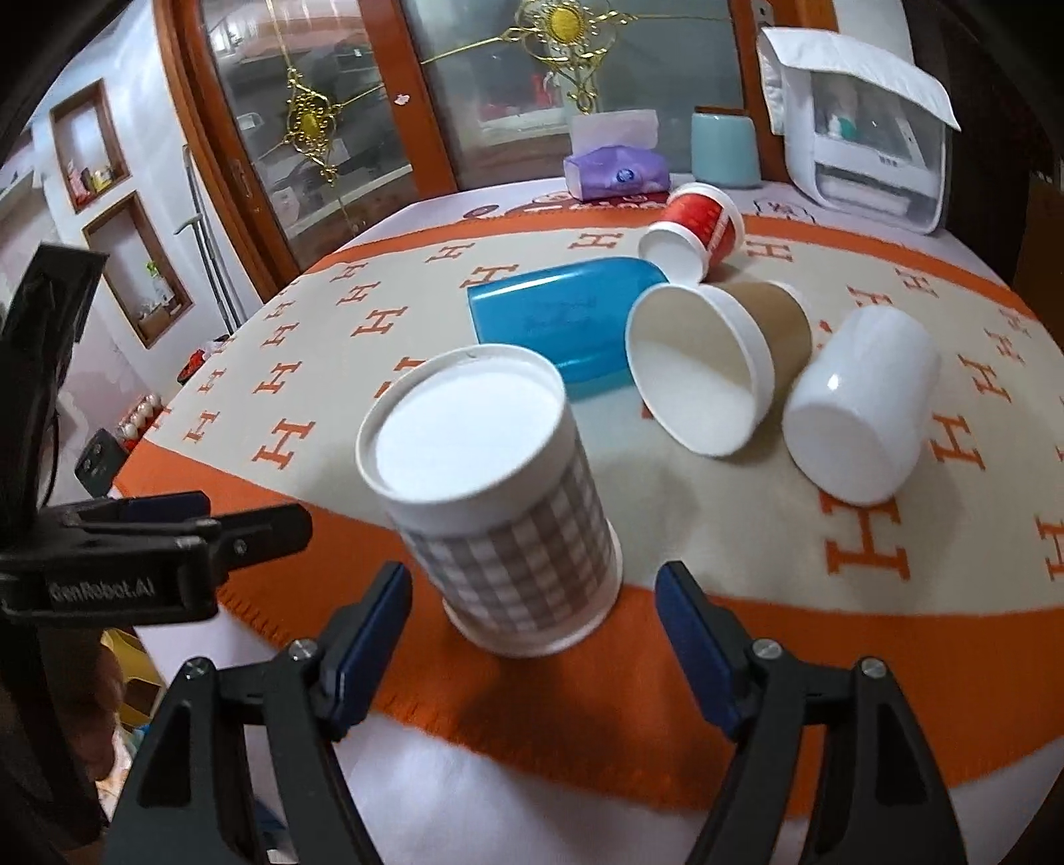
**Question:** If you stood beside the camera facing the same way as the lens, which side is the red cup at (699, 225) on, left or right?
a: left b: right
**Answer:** b: right

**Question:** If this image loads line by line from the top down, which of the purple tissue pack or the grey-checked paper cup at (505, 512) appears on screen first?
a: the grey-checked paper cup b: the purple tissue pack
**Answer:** b: the purple tissue pack

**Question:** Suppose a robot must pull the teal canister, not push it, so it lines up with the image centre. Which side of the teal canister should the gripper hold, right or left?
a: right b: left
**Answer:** b: left

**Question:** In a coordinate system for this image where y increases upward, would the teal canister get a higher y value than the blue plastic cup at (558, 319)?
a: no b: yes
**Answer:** b: yes

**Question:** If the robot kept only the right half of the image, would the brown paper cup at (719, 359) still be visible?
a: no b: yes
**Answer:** b: yes

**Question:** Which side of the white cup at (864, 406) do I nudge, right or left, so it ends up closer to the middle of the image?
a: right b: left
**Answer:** a: right

